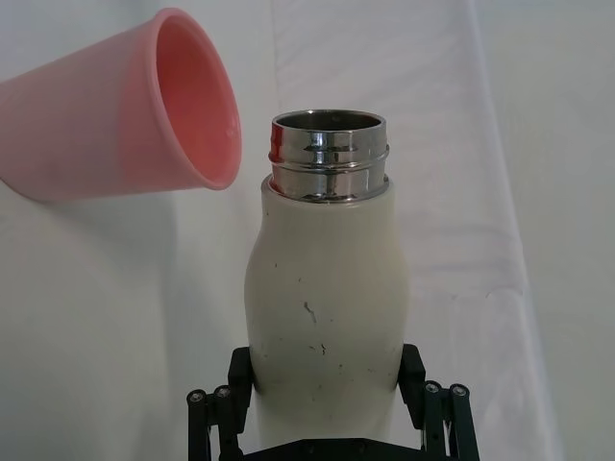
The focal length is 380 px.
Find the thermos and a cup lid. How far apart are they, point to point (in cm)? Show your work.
Thermos: pixel (325, 307), depth ≈ 12.5 cm
Cup lid: pixel (126, 120), depth ≈ 12.2 cm
Difference in the image plane ≈ 8.9 cm
Depth difference = 12.5 - 12.2 = 0.3 cm
Straight-line distance = √(difference in the image plane² + depth difference²) = √(8.9² + 0.3²) = 8.9 cm
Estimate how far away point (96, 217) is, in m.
0.19
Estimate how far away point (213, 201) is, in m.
0.33
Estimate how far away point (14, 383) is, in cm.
14.2
